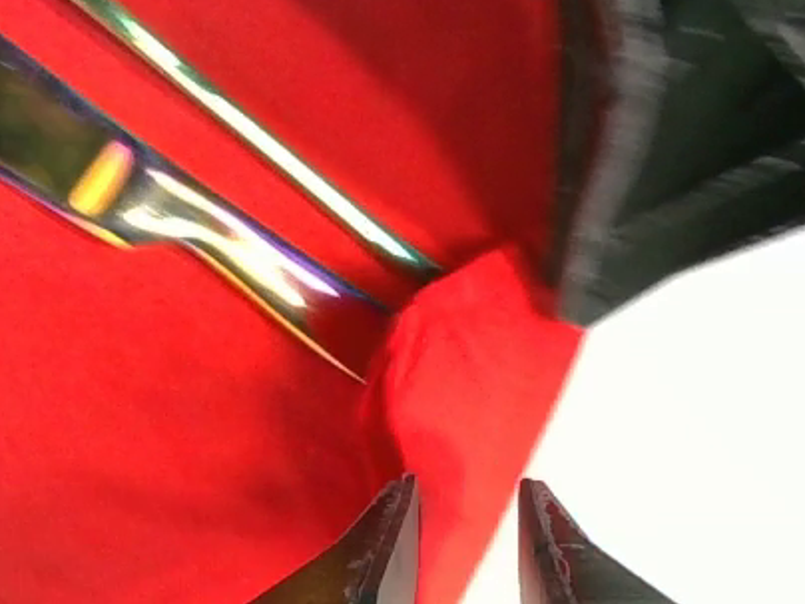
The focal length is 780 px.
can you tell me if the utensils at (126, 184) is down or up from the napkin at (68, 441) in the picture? up
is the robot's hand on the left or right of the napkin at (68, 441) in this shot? right
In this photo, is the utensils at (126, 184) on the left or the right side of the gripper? left
